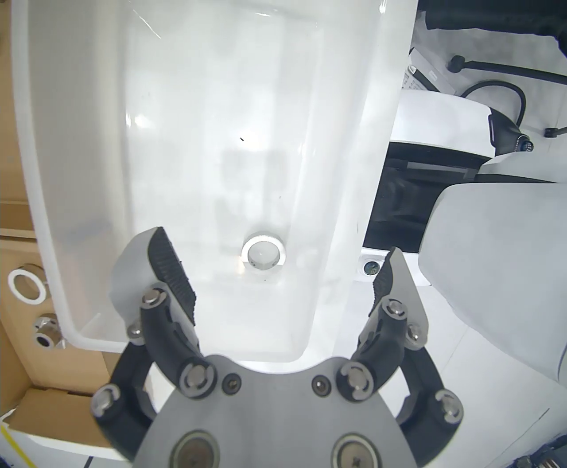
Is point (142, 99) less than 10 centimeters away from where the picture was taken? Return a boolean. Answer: false
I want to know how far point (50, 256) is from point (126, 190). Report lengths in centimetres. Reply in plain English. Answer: That's roughly 9.7 centimeters.
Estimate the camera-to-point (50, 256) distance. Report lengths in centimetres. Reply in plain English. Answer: 14.0 centimeters from the camera.
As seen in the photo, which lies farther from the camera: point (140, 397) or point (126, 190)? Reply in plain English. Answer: Point (126, 190) is deeper.
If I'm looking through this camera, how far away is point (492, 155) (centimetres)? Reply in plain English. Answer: Roughly 56.3 centimeters from the viewpoint.
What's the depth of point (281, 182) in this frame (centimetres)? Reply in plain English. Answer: About 22.3 centimeters from the camera.
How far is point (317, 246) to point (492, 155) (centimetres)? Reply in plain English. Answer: I'd say 69.7 centimeters.
